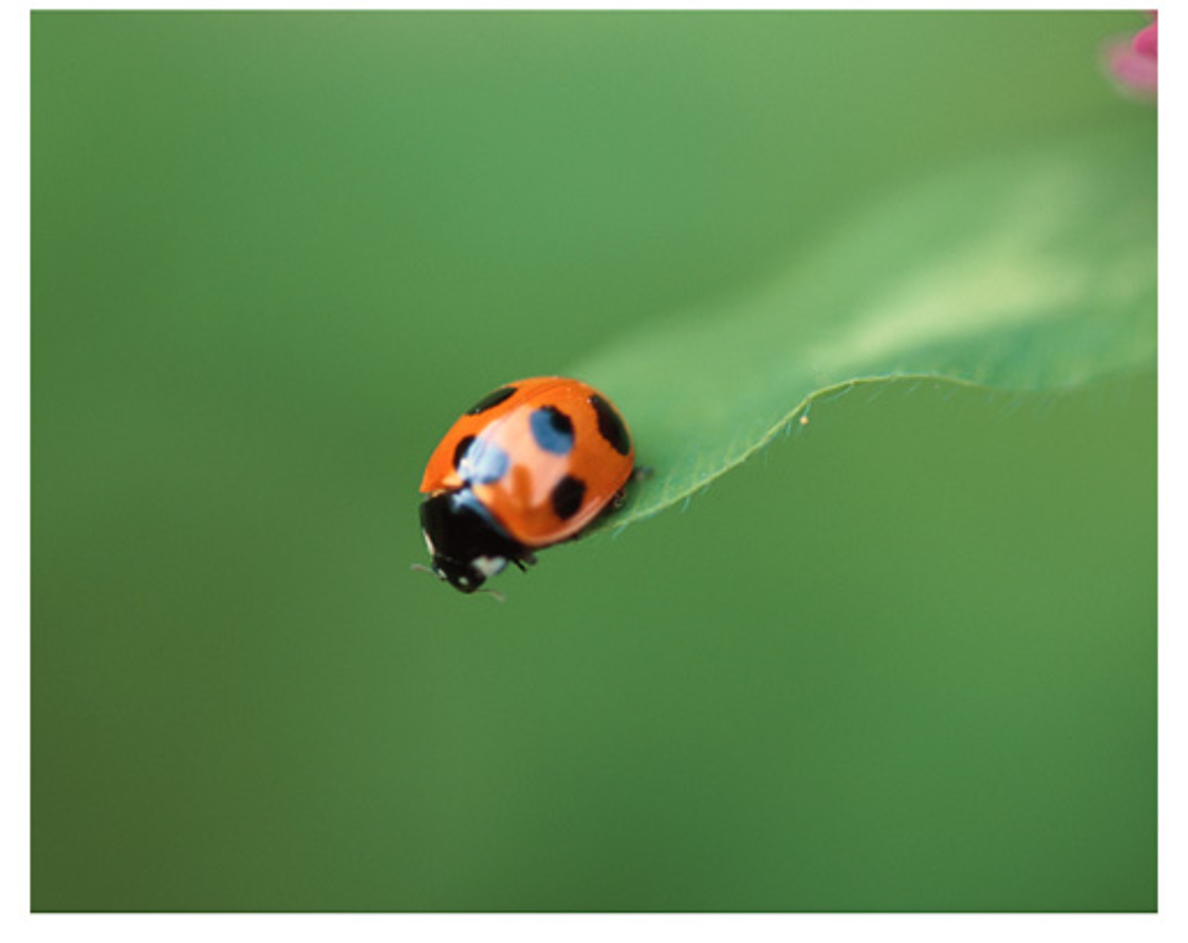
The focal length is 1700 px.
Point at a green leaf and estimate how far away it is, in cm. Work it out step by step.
Pixel: (907, 308)
Opposite edges: (629, 419), (1152, 211)
Size in pixels = √((1152 − 629)² + (419 − 211)²) = 563 px
True size ≈ 1.5 cm
Depth = focal length × true size / size in pixels = 1700 × 1.5 / 563 = 4.5 cm
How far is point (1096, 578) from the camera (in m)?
0.060
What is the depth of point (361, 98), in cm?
6.7
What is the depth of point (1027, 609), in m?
0.061
